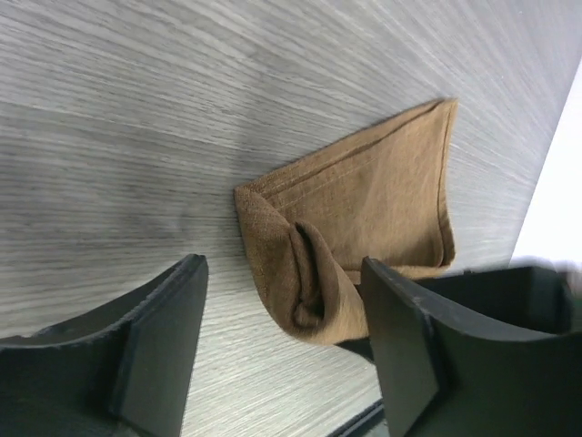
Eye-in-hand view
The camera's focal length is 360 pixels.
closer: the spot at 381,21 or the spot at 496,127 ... the spot at 381,21
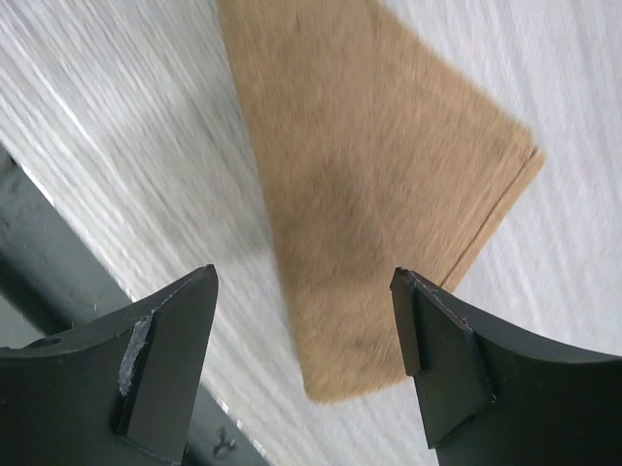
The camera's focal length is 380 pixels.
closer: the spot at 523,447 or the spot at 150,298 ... the spot at 523,447
